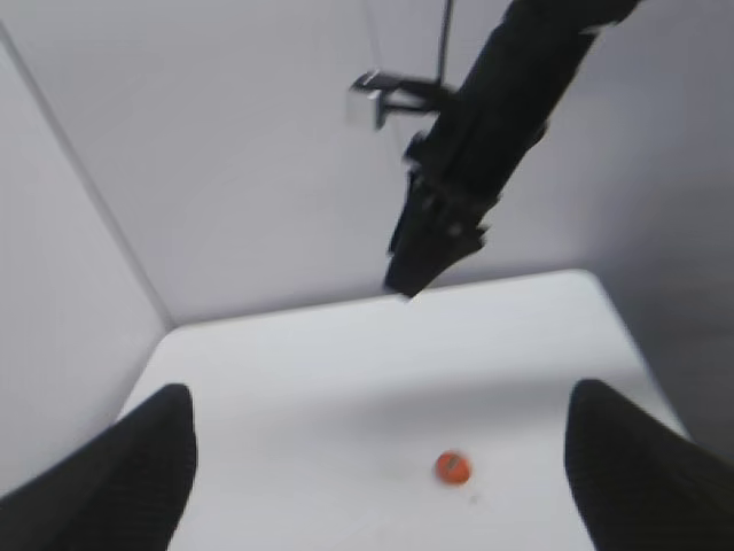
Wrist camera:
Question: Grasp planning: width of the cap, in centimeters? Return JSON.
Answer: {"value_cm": 3.2}

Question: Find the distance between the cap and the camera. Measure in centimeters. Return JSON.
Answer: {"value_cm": 48.9}

